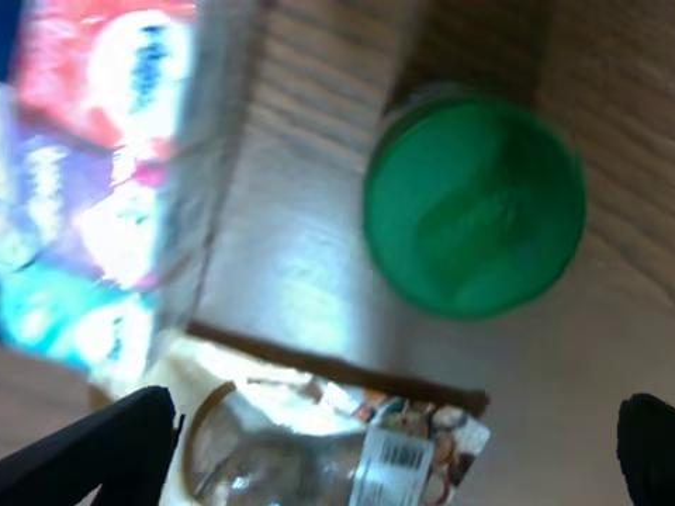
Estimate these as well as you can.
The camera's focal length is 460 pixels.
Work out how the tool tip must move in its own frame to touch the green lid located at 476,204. right: 2.3 centimeters, up: 2.7 centimeters and forward: 5.4 centimeters
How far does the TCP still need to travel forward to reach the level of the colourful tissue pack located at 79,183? ~7.7 centimeters
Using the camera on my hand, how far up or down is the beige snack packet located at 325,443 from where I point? down: 14.1 centimeters
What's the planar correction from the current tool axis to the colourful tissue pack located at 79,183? left: 10.7 centimeters and up: 2.7 centimeters
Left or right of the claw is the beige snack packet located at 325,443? left
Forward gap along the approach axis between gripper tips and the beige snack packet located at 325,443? ~11.7 centimeters
